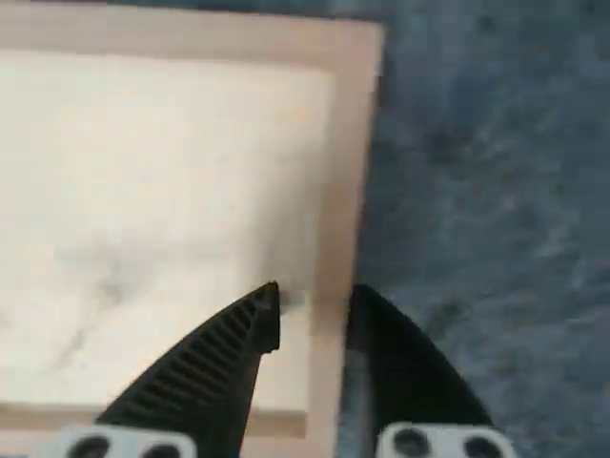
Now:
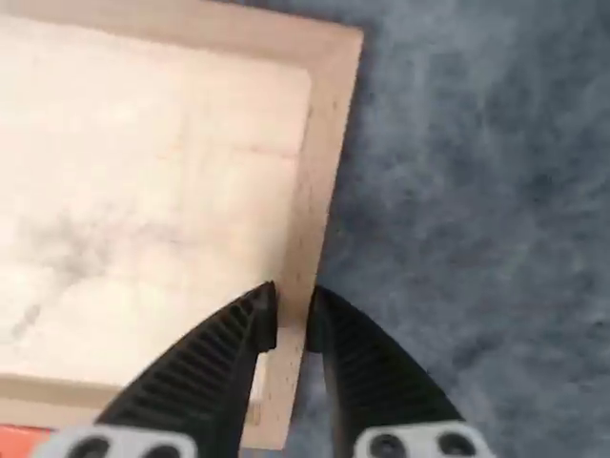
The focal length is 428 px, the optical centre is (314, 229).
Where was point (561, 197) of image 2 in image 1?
[469, 148]
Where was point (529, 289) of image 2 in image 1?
[477, 244]
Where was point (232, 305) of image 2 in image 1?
on the gripper
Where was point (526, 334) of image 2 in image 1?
[493, 287]
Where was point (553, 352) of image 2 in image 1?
[529, 298]
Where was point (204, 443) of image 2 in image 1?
on the gripper
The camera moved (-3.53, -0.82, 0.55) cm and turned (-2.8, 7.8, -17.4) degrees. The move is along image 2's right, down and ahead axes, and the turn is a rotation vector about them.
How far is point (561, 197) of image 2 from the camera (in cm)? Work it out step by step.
Same point in image 1: (469, 148)
Lens distortion: small
Corrected for the turn = (469, 148) rotated by (2.8, -7.8, 17.4) degrees = (427, 170)
Parallax in x = 427 - 561 = -134 px
Pixels from centre = 427 - 314 = 113 px
Depth = (focal length × move right - pixels from centre × move ahead) / parallax = (428 × (-3.53) - 113 × 0.55) / (-134) = (-1510.84 - 62.15) / (-134) = -1572.99 / (-134) = 11.7 cm
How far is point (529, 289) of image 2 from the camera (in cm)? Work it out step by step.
Same point in image 1: (477, 244)
Lens distortion: small
Corrected for the turn = (477, 244) rotated by (2.8, -7.8, 17.4) degrees = (405, 261)
Parallax in x = 405 - 529 = -124 px
Pixels from centre = 405 - 314 = 91 px
Depth = (focal length × move right - pixels from centre × move ahead) / parallax = (428 × (-3.53) - 91 × 0.55) / (-124) = (-1510.84 - 50.05) / (-124) = -1560.89 / (-124) = 12.6 cm
